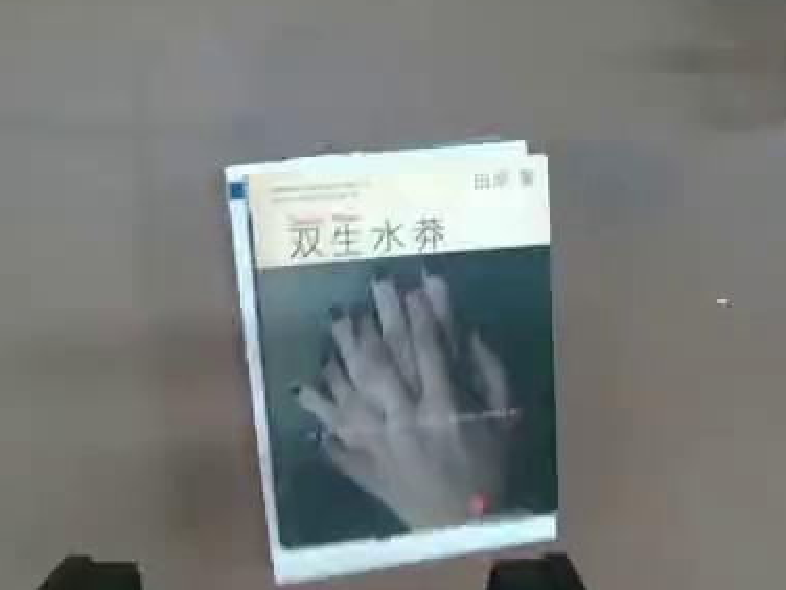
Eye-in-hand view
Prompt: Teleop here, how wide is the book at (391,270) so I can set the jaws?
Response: 0.173 metres.

